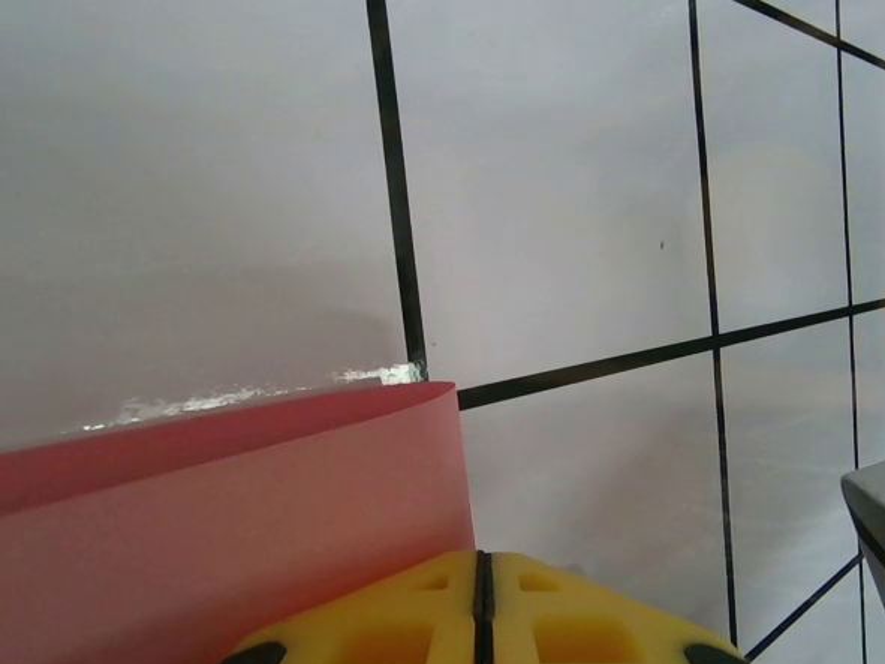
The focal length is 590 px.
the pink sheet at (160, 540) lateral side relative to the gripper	left
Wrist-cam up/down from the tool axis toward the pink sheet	up
